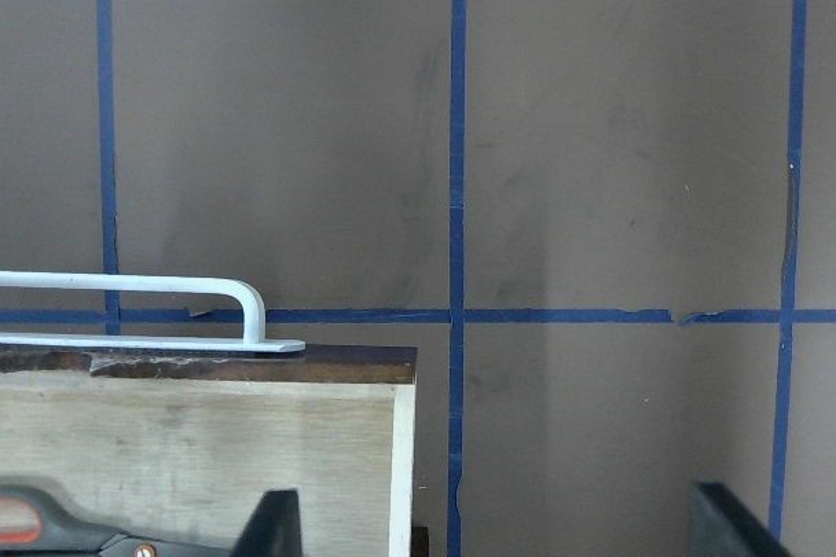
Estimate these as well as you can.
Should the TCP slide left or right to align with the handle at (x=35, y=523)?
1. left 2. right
1.
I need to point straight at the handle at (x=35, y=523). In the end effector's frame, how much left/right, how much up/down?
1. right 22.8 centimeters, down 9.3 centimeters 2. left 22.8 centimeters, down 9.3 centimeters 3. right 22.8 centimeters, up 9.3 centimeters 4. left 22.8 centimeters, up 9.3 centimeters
2.
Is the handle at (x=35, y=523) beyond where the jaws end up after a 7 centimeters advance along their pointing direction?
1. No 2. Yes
2.
